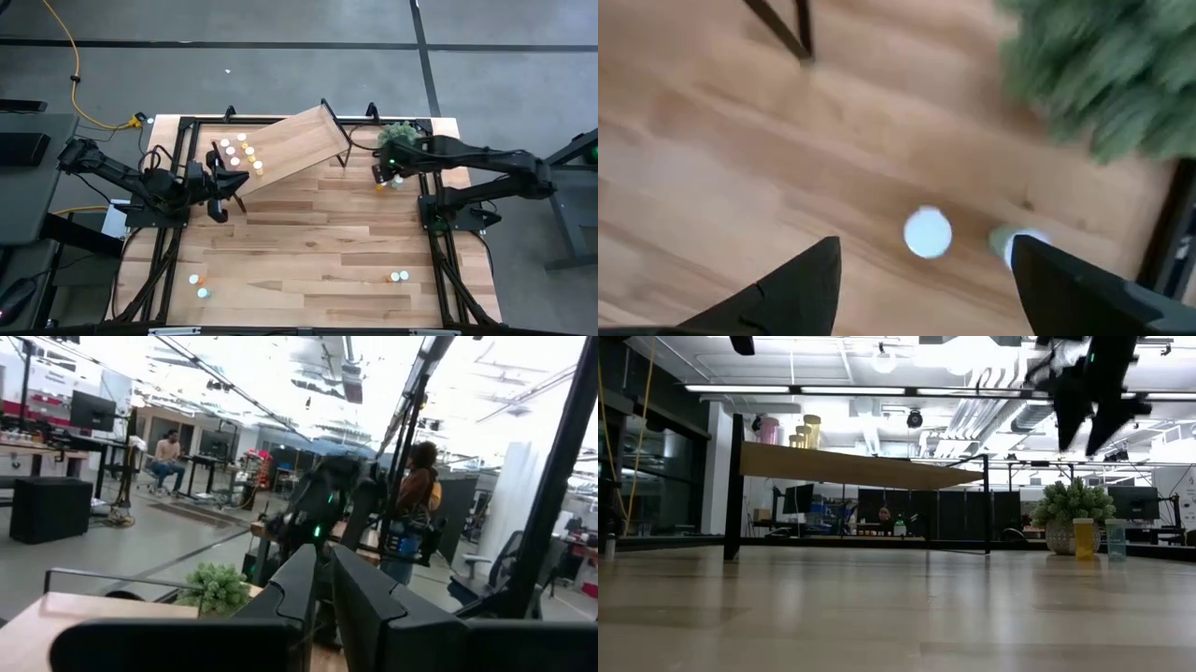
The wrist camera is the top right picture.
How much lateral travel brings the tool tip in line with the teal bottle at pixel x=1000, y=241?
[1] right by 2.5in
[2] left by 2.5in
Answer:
1
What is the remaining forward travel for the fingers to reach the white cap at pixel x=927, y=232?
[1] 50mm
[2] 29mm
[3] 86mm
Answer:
3
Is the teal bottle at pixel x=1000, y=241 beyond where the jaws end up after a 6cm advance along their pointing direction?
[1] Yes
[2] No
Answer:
1
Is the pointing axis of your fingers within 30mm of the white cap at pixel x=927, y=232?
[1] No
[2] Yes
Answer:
1
